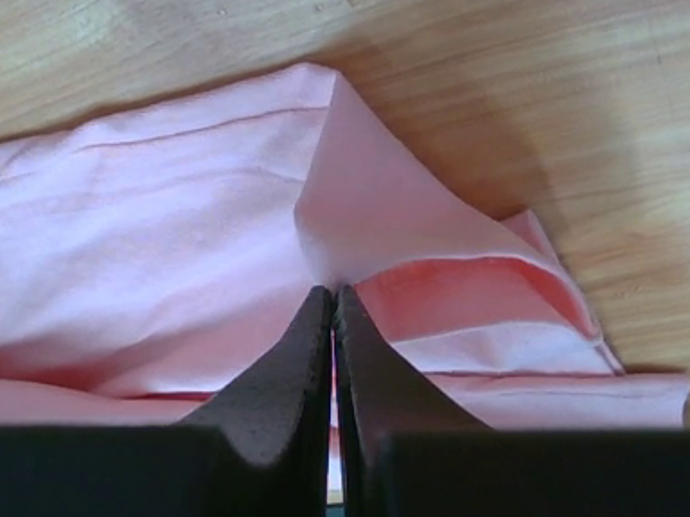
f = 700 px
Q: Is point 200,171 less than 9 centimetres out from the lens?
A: nope
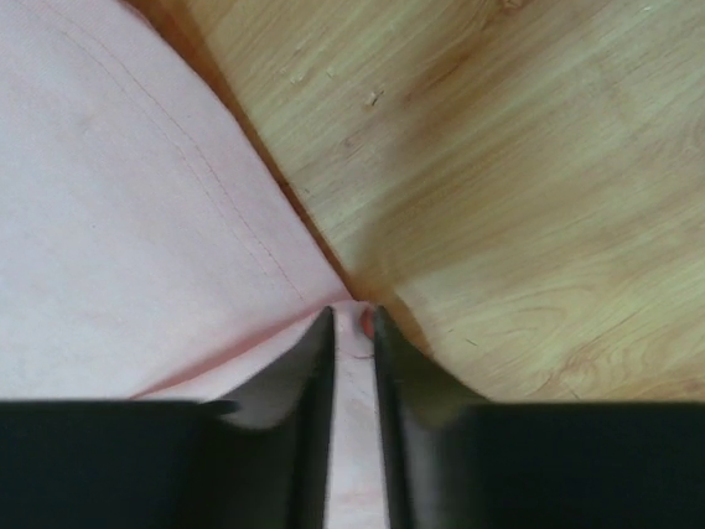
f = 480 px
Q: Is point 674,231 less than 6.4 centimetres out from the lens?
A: nope
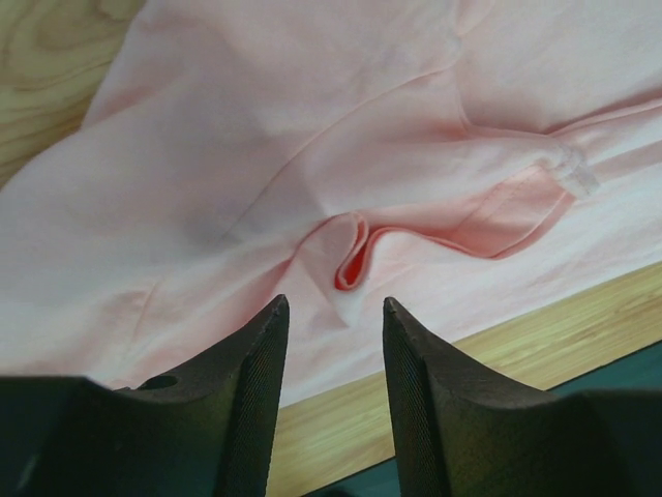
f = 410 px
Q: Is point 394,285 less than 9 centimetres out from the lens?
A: nope
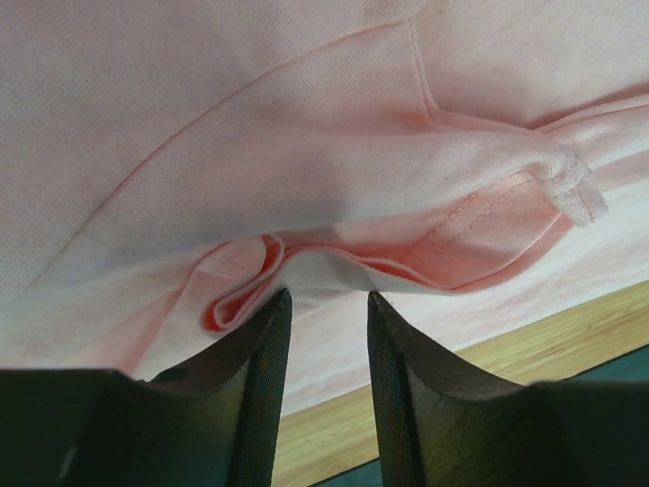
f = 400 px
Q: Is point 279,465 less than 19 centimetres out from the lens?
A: nope
